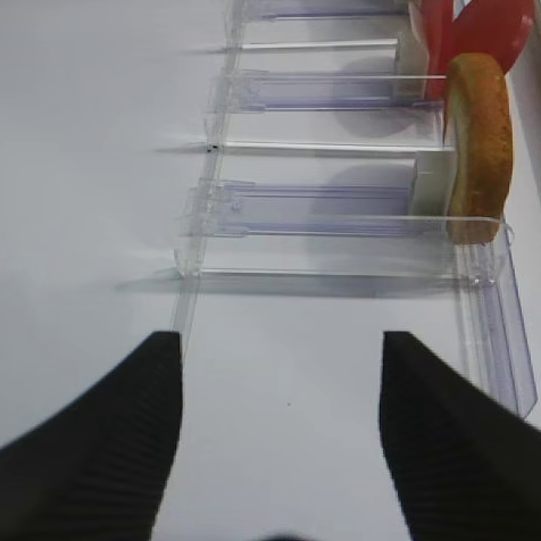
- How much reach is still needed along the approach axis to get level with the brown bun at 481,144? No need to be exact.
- approx. 15 cm
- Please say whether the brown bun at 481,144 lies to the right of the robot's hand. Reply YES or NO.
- YES
